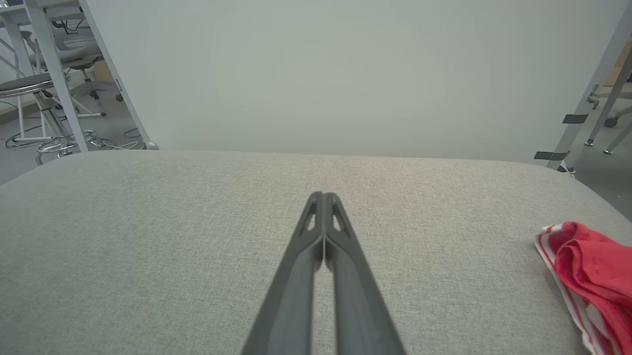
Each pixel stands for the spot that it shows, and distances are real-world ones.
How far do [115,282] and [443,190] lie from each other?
0.409m

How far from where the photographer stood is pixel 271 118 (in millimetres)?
666

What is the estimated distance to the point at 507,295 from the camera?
0.210 metres

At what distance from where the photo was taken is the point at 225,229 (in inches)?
11.41

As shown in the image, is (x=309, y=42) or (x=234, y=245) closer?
(x=234, y=245)

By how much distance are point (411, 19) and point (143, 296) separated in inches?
23.53

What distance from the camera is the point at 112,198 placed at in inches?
14.12

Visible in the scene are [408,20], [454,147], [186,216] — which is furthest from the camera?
[454,147]

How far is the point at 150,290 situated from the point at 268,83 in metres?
0.515

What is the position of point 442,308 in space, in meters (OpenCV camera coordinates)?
(0.110, 0.113, 0.205)

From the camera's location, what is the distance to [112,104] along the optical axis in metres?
2.334

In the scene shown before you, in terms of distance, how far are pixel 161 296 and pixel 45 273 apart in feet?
0.516

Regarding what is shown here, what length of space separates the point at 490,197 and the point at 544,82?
34.8 cm

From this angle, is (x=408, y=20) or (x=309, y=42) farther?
(x=309, y=42)

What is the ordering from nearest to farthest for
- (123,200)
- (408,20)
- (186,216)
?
(186,216) → (123,200) → (408,20)

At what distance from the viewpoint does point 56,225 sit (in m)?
0.318

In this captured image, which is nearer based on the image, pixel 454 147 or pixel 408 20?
pixel 408 20

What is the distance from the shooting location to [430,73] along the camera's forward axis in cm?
51.0

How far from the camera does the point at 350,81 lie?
0.559 metres

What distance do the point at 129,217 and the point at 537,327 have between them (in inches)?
17.95

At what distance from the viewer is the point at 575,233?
8.30 inches

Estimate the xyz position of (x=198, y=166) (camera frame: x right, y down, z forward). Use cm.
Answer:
(-20.6, -1.9, 43.1)

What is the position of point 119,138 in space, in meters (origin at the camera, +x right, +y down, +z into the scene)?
(-1.306, -0.261, 1.594)
